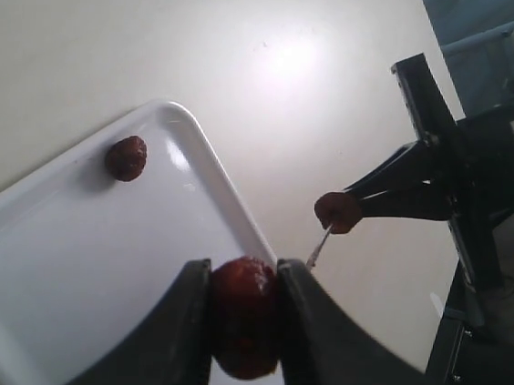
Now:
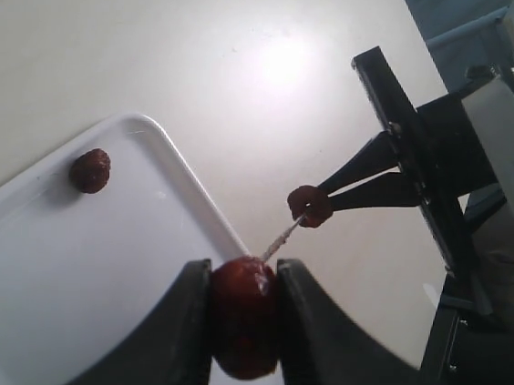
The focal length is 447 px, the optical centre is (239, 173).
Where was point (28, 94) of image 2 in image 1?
[68, 74]
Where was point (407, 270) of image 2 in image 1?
[416, 278]
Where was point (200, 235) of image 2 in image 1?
[227, 231]
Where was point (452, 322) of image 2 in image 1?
[456, 333]
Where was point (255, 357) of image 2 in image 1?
on the gripper
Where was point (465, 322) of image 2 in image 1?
[469, 333]
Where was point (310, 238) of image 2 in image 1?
[328, 240]
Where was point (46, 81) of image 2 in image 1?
[86, 62]
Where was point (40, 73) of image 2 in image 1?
[81, 53]
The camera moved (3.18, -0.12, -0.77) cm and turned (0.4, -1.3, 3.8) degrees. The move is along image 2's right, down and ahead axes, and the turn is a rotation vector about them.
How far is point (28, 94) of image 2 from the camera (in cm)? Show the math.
In image 1: (68, 74)
Lens distortion: small
With the camera's turn undone = (68, 74) rotated by (-0.4, 1.3, -3.8) degrees = (74, 89)
Shift in x = 74 - 28 = 46 px
Pixels from centre = 74 - 239 = -165 px
Depth = (focal length * move right - pixels from centre * move ahead) / shift = (447 * 3.18 - (-165) * (-0.77)) / 46 = (1421.46 - 127.05) / 46 = 1294.41 / 46 = 28.1 cm
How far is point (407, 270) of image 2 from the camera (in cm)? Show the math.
In image 1: (416, 278)
Lens distortion: small
With the camera's turn undone = (416, 278) rotated by (-0.4, 1.3, -3.8) degrees = (435, 270)
Shift in x = 435 - 407 = 28 px
Pixels from centre = 435 - 239 = 196 px
Depth = (focal length * move right - pixels from centre * move ahead) / shift = (447 * 3.18 - 196 * (-0.77)) / 28 = (1421.46 - (-150.92)) / 28 = 1572.38 / 28 = 56.2 cm
